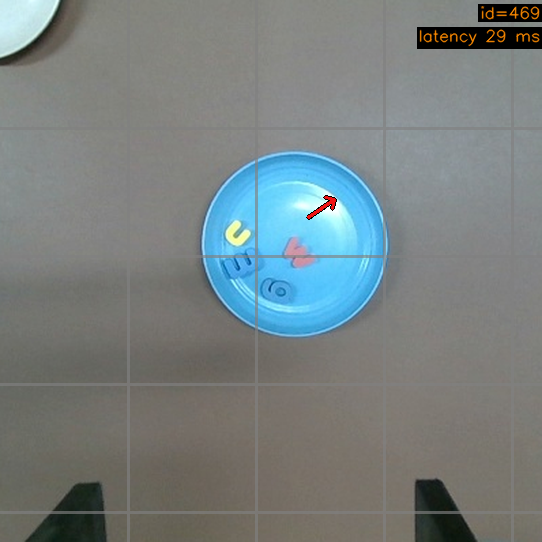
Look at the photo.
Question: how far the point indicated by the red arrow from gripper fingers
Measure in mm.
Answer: Straight-line range from the fingertips to the point indicated by the red arrow: 439 mm.

